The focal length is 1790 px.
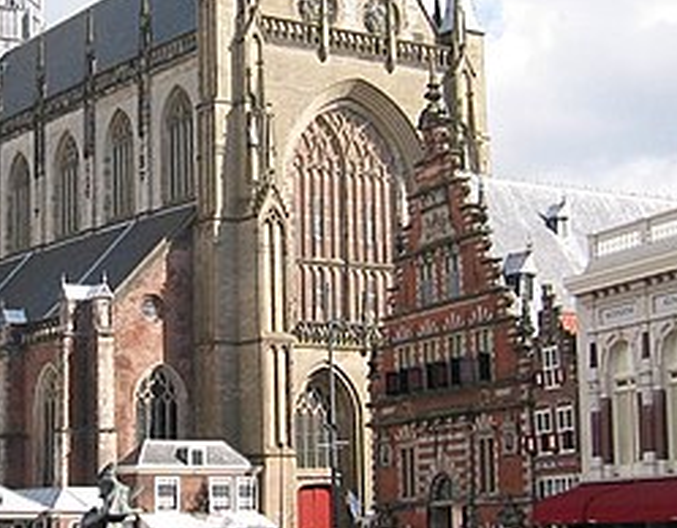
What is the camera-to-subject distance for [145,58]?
7613 centimetres

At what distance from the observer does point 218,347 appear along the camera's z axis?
6959cm

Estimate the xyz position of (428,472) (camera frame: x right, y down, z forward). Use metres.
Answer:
(2.94, 6.87, 59.67)

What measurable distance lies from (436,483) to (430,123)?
467 inches

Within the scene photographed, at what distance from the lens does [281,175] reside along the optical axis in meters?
71.0

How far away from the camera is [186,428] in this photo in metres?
70.8

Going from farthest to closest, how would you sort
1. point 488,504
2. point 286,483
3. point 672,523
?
point 286,483, point 488,504, point 672,523

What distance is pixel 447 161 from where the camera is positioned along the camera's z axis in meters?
59.1

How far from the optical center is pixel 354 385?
71528 millimetres

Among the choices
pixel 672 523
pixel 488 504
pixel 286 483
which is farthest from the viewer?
pixel 286 483

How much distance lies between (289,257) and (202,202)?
406 cm

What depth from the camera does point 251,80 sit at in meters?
70.1

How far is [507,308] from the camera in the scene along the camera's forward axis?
56.3 metres

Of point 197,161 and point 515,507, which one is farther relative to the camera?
point 197,161

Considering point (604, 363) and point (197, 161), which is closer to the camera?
point (604, 363)

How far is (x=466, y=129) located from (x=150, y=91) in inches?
527

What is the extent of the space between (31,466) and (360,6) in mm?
23479

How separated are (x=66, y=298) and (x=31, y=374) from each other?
542cm

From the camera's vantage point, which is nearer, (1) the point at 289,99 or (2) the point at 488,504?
(2) the point at 488,504

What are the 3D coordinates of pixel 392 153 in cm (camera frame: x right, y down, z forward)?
(224, -458, 7517)

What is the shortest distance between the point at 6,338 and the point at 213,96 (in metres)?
13.9

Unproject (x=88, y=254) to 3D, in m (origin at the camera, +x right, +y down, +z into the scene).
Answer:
(-10.82, -0.42, 77.12)

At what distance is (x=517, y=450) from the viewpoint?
181 feet
